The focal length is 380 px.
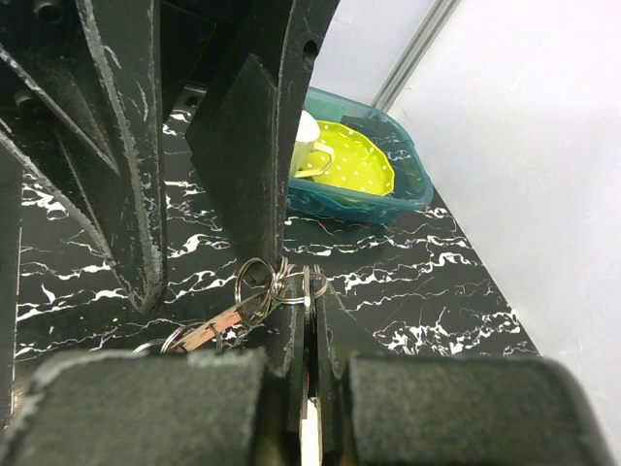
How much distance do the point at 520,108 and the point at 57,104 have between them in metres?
0.707

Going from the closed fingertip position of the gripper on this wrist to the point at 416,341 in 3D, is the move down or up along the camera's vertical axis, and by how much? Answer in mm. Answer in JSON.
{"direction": "down", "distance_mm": 128}

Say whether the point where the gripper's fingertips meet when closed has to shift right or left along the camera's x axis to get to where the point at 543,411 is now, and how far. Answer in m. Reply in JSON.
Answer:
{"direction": "right", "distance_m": 0.021}

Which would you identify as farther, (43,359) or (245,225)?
(43,359)

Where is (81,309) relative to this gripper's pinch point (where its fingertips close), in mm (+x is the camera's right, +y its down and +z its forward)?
(-232, 53, 228)

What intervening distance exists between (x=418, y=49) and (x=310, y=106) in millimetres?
305

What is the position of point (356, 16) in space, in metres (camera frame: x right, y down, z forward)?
(0.080, -0.415, 0.711)

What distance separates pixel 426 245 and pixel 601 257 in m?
0.255

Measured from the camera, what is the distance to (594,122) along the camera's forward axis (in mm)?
549

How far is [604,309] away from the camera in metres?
0.551

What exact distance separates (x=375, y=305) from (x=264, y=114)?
450 mm

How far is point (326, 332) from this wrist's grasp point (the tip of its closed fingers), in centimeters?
5.6

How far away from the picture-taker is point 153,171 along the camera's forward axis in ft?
0.314

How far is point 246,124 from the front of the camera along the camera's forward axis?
0.439ft

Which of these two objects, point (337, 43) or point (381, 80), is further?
point (381, 80)

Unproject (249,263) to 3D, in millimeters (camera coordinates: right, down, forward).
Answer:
(-23, 10, 138)

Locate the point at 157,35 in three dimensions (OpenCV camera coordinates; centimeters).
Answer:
(-3.9, -5.0, 9.3)

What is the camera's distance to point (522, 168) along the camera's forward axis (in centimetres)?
64.5

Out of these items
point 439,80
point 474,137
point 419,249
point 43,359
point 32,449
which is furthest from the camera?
point 439,80

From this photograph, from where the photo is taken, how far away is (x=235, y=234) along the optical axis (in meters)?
0.144

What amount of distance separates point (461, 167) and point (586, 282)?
0.985 ft

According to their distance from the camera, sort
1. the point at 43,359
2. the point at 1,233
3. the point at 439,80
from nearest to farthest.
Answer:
1. the point at 43,359
2. the point at 1,233
3. the point at 439,80

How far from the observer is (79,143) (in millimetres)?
112

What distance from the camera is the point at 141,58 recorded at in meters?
0.090

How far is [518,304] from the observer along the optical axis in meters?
0.664

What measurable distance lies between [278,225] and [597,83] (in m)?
0.629

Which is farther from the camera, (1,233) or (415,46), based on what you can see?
(415,46)
